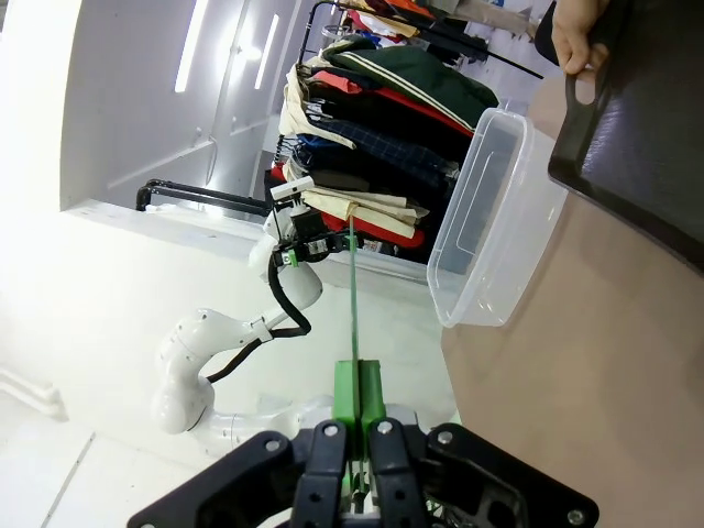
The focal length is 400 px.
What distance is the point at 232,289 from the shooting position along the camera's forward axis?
187.8 centimetres

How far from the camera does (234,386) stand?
2.164m

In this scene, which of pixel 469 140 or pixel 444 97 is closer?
pixel 444 97

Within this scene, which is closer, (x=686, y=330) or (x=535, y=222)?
(x=686, y=330)

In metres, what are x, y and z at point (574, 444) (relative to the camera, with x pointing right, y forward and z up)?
(0.238, 0.352, -0.183)

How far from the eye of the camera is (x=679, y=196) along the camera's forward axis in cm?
24.3

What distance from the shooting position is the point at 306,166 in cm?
176.7

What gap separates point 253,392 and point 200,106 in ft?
8.645

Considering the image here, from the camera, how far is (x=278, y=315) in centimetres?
84.2

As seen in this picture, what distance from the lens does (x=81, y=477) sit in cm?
217.0

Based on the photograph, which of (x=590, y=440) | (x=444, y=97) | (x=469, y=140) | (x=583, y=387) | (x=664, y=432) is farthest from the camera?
(x=469, y=140)

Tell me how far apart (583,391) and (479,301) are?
0.209 meters

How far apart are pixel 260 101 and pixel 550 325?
18.652 ft

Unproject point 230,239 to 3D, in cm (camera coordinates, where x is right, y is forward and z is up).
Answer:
(-63.0, 197.0, 17.9)

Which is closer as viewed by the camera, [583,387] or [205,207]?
[583,387]

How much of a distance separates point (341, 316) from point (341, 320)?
2.4 cm

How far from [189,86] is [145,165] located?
84.6cm

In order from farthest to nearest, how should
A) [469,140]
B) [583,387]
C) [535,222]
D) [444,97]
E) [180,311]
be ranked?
[180,311] > [469,140] > [444,97] > [535,222] > [583,387]

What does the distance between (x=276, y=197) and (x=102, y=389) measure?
96.69 inches

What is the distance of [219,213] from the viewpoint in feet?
7.134

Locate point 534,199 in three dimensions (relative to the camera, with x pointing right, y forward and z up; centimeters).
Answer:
(23.7, 47.7, 9.7)

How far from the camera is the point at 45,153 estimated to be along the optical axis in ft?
5.107

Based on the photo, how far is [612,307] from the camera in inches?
14.12
